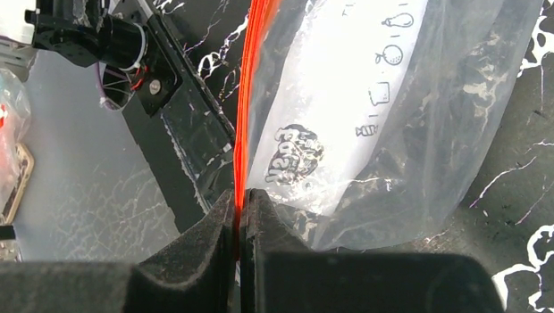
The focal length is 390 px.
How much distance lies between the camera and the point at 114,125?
54.7 centimetres

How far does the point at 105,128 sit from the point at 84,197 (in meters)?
0.113

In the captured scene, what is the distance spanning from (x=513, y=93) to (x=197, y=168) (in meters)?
0.314

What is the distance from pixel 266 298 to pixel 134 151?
51.9 centimetres

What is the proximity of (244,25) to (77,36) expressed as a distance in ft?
0.605

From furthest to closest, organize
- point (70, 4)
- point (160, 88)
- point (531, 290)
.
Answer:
point (160, 88), point (70, 4), point (531, 290)

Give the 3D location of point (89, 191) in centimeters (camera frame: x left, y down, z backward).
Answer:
(28.2, 5.2, -57.1)

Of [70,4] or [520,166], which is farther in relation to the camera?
[70,4]

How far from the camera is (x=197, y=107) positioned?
17.87 inches

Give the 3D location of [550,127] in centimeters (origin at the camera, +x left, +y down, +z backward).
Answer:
(-18.2, -2.0, -26.2)

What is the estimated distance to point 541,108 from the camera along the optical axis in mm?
266

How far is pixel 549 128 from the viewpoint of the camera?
262mm

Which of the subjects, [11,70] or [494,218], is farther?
[11,70]

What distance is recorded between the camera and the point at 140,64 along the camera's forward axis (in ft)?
1.656

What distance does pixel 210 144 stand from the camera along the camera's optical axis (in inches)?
17.22

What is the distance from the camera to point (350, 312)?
31 millimetres

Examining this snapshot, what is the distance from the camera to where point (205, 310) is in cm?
4.8
